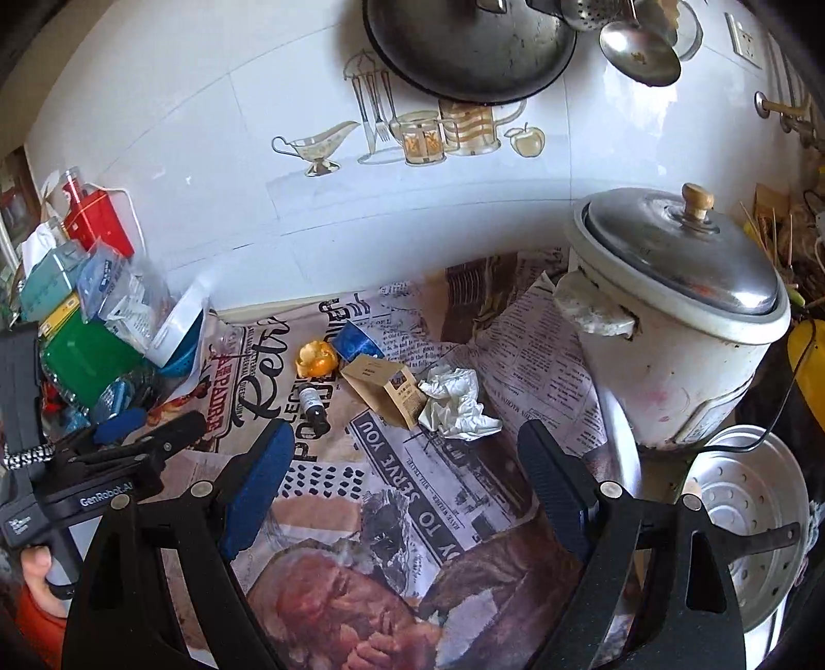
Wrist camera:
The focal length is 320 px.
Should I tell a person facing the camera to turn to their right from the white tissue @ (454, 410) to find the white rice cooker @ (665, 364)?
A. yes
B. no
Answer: B
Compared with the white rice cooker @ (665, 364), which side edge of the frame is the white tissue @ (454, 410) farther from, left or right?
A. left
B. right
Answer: B
